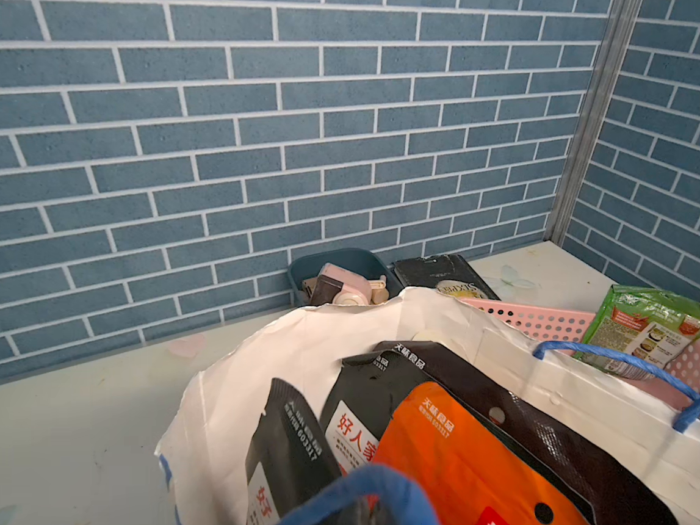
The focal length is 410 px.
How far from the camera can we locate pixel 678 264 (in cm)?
73.3

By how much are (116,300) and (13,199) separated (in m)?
0.169

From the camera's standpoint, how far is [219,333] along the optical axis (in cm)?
64.1

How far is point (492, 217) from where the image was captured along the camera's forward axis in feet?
2.876

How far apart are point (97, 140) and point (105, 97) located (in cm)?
4.8

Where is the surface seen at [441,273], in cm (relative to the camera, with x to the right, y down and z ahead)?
(17.4, 2.1, 76.0)

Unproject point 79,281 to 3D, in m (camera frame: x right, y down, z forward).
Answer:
(-0.358, 0.024, 0.563)

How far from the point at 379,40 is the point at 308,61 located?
4.36 inches

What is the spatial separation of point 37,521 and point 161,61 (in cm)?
47.7

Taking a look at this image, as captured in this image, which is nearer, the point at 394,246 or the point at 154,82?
the point at 154,82

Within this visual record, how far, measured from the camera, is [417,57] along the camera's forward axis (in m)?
0.630

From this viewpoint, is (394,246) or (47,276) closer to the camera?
(47,276)

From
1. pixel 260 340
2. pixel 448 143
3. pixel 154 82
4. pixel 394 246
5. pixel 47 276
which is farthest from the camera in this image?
pixel 394 246

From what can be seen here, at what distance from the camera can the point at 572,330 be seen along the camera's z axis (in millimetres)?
604

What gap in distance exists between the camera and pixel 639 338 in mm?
557

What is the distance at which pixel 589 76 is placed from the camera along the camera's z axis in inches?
31.55

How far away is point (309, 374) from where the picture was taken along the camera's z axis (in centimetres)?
26.1

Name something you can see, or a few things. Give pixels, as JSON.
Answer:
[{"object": "blue cord handle", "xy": [368, 478]}]
